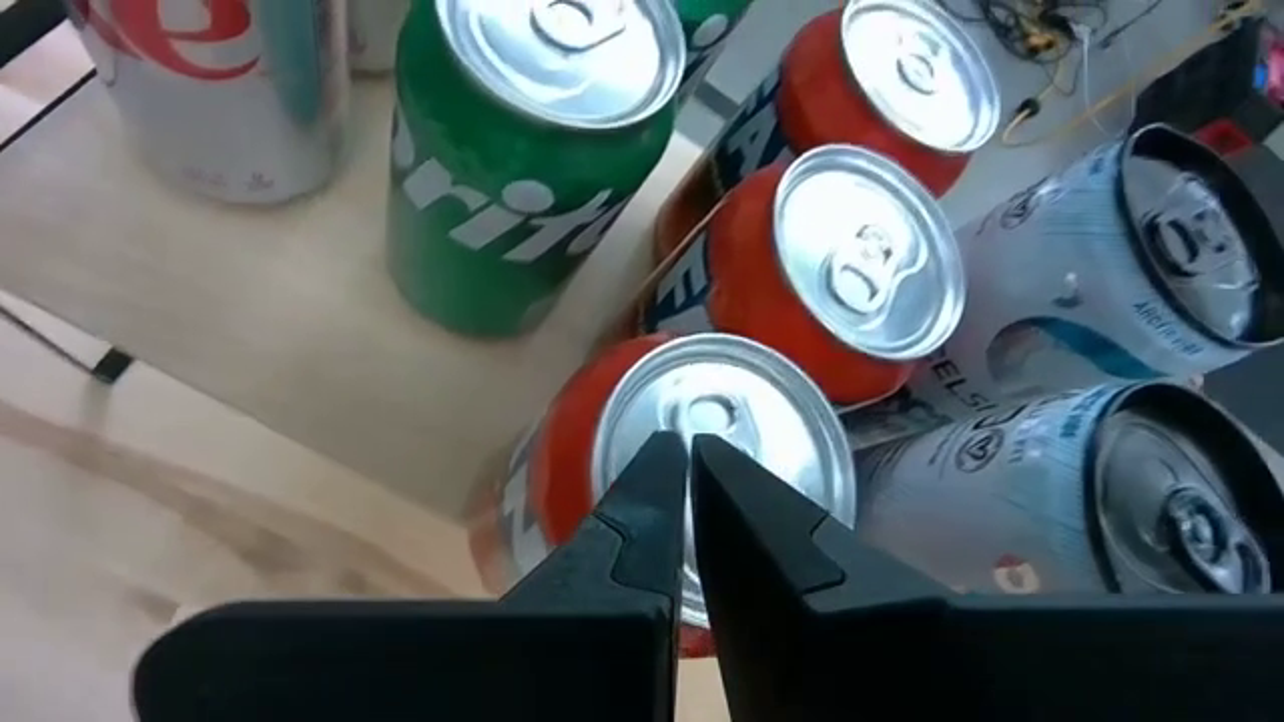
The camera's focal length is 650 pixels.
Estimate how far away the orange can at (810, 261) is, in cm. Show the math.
True span ≈ 6.4 cm
Edges: (705, 221), (960, 318)
Span in the image = sqrt((960 - 705)^2 + (318 - 221)^2) = 273 px
Distance = focal length * true span / span in the image = 650 * 6.4 / 273 = 15.2 cm
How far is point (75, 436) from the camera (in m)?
0.300
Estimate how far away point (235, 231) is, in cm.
21.4
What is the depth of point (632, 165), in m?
0.145
